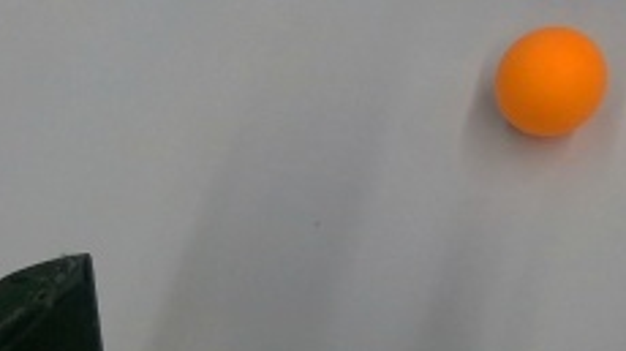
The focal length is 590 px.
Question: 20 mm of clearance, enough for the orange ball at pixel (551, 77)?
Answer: No.

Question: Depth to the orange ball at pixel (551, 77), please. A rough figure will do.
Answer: It's about 8 in away.

